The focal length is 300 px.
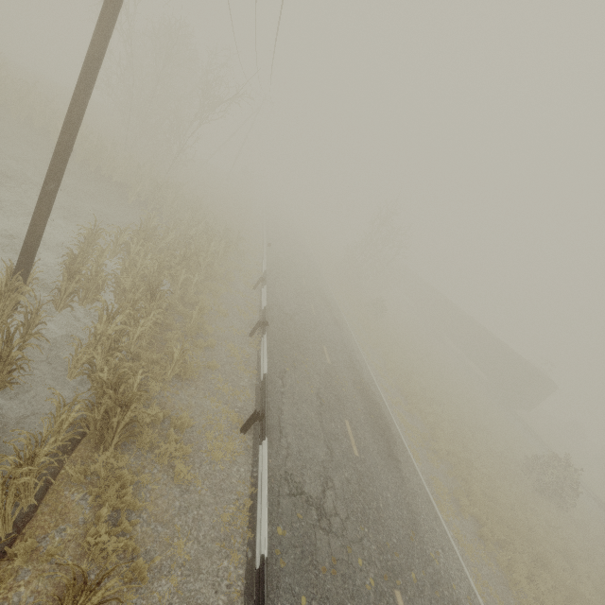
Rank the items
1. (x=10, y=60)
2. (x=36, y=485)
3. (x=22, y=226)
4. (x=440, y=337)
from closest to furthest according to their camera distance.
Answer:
(x=36, y=485) → (x=22, y=226) → (x=10, y=60) → (x=440, y=337)

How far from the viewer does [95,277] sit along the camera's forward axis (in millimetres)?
8633

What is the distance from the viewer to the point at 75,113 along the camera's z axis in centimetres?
589

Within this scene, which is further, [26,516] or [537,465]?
[537,465]

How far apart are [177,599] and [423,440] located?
12964 mm

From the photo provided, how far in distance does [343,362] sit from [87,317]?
11417 millimetres

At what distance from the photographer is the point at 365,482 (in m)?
9.41

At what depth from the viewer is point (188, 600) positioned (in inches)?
195

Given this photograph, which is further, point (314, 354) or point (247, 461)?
point (314, 354)

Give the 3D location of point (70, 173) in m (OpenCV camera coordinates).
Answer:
(-12.04, -6.69, 15.69)

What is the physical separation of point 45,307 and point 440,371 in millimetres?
28087

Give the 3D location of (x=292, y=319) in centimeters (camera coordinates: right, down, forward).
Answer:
(-54, 96, 1653)

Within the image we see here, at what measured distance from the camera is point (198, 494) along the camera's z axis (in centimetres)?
639

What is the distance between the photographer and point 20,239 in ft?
32.0

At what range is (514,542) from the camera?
12.0m

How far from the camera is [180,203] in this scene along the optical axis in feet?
65.8

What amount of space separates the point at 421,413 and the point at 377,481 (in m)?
8.87

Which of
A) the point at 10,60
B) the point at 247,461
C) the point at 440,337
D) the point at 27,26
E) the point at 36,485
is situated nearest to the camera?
the point at 36,485

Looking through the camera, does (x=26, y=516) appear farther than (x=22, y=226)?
No

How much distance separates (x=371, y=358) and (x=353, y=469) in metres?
11.0
